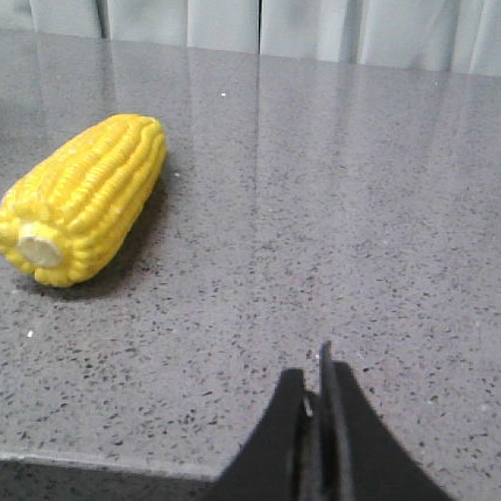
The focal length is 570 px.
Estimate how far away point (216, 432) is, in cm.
19.4
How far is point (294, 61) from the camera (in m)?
0.71
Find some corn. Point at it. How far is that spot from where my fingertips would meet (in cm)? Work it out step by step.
Where the fingertips would meet: at (321, 410), depth ≈ 11.7 cm
Corn: at (65, 219), depth ≈ 23.5 cm
Ahead = object depth - fingertip depth = 23.5 - 11.7 = 11.8 cm
Right of the fingertips ≈ -10.1 cm
Down from the fingertips ≈ -4.6 cm
Total distance = sqrt(ahead^2 + right^2 + down^2) = sqrt(11.8^2 + (-10.1)^2 + (-4.6)^2) = 16.2 cm
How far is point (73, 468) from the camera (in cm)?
18.0
